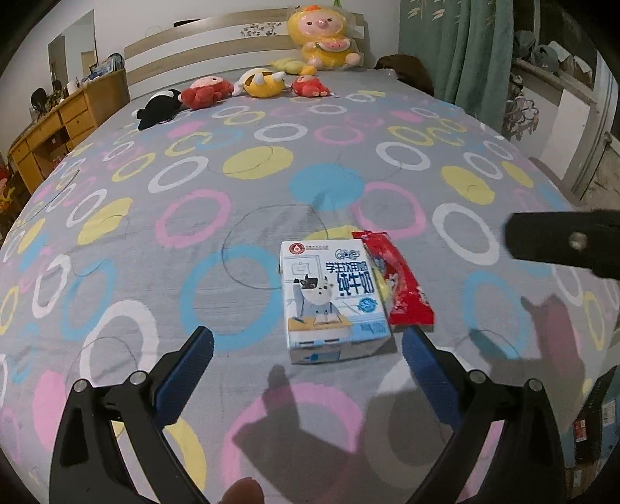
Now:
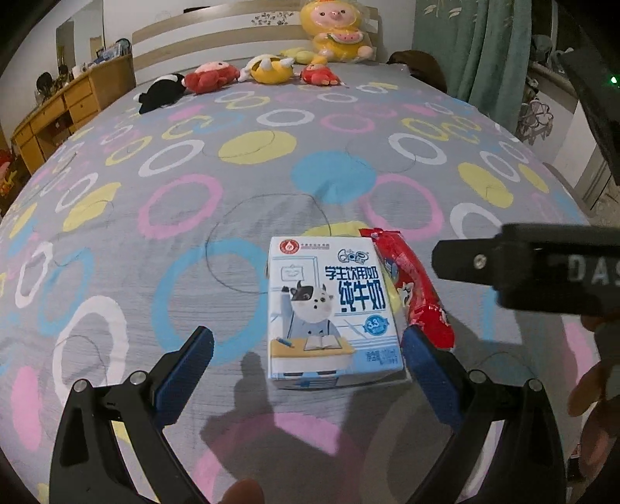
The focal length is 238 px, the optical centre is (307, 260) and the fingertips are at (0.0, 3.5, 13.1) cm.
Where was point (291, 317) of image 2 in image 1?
[302, 301]
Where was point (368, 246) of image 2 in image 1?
[359, 246]
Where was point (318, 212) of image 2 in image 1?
[316, 219]
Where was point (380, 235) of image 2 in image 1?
[369, 236]
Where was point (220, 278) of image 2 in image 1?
[237, 278]
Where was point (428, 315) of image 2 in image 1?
[410, 297]
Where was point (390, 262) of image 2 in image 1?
[378, 258]
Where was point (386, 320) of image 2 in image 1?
[375, 301]
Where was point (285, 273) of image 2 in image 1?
[295, 268]
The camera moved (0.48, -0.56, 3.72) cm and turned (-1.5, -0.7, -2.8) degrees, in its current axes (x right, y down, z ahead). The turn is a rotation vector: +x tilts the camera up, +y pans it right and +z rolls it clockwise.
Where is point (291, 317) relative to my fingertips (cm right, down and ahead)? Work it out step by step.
Match in image 1: (302, 301)
Lens distortion: small
Without the rotation = (302, 301) rotated by (1.5, 0.7, 2.8) degrees = (303, 294)
Shift in y = 294 - 317 = -23 px
Pixels from centre = 294 - 260 = 34 px
Depth = (focal length * move down - pixels from centre * move ahead) / shift = (238 * (-0.56) - 34 * 3.72) / (-23) = (-133.28 - 126.48) / (-23) = -259.76 / (-23) = 11.3 cm
Right of the camera = (x - centre x) * depth / focal length = (291 - 307) * 11.3 / 238 = -0.8 cm
Down from the camera = (y - centre y) * depth / focal length = (317 - 260) * 11.3 / 238 = 2.7 cm
From the fingertips = (right, down, depth) - fingertips = (-0.8, 2.7, 11.3) - (0.0, 3.5, 13.1) = (-0.8, -0.8, -1.8) cm
Would the fingertips close on that exact spot? maybe
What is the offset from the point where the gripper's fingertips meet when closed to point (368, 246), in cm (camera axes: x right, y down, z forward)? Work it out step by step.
Match in image 1: (359, 246)
Lens distortion: small
Without the rotation = (359, 246) rotated by (1.5, 0.7, 2.8) degrees = (363, 242)
Shift in x = 363 - 368 = -5 px, too small to triangulate
Estimated depth: about 14.4 cm
Right of the camera = (x - centre x) * depth / focal length = (368 - 307) * 14.4 / 238 = 3.7 cm
Down from the camera = (y - centre y) * depth / focal length = (246 - 260) * 14.4 / 238 = -0.8 cm
From the fingertips = (right, down, depth) - fingertips = (3.7, -0.8, 14.4) - (0.0, 3.5, 13.1) = (3.7, -4.3, 1.3) cm
Would the fingertips close on that exact spot? no
